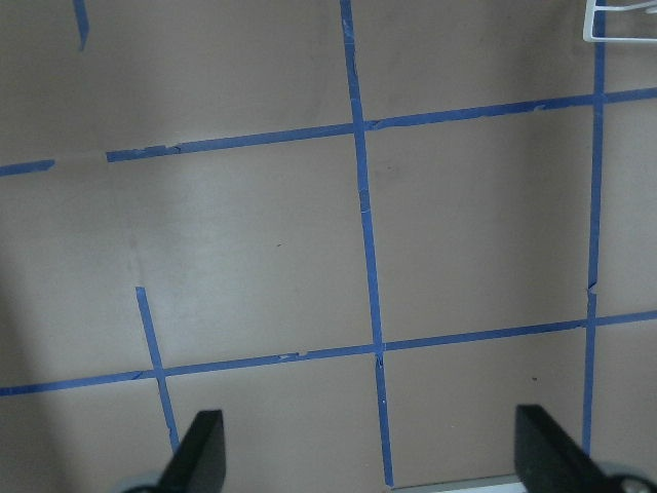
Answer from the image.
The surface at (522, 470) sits 140 mm from the camera.
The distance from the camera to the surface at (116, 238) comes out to 493 mm.
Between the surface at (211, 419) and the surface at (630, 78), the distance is 509 mm.
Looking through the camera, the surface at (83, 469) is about 567 mm away.
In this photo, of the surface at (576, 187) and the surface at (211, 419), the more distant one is the surface at (576, 187).
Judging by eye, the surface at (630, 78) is 465 mm from the camera.
